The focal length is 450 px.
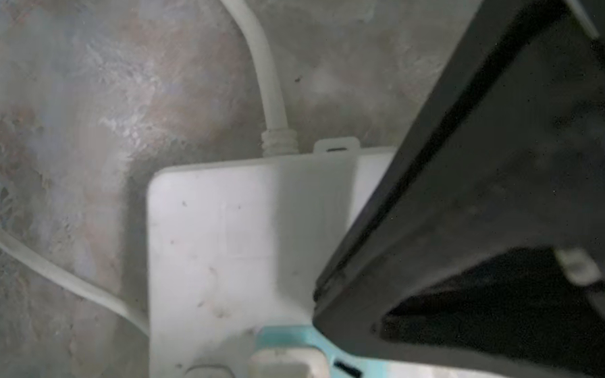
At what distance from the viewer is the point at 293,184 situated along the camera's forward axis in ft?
0.406

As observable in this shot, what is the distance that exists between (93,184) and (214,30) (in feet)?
0.226

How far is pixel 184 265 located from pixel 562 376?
92 mm

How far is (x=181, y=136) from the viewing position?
6.34 inches

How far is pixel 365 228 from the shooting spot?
3.77 inches

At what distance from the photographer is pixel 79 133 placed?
0.167 m

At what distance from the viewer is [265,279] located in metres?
0.122

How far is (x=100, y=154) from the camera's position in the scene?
165 millimetres

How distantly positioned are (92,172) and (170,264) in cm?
6.0

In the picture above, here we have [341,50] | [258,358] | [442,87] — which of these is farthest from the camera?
[341,50]

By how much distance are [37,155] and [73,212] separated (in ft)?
0.086

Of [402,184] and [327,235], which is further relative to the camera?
[327,235]

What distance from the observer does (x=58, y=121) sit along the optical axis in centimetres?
16.8

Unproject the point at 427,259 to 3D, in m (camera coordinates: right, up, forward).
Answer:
(0.022, -0.012, 0.081)

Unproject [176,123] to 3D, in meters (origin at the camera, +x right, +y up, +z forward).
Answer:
(-0.046, 0.022, 0.162)

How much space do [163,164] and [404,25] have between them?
0.310ft

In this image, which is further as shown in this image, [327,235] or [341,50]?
[341,50]

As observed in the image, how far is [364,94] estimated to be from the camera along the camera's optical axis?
0.154m

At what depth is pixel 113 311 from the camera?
0.518ft

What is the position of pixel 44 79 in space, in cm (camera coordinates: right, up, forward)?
(-10.0, 3.9, 17.1)

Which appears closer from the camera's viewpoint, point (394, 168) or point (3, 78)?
point (394, 168)

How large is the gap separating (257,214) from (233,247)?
0.011 m

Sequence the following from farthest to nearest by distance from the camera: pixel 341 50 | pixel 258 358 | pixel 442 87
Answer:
1. pixel 341 50
2. pixel 258 358
3. pixel 442 87
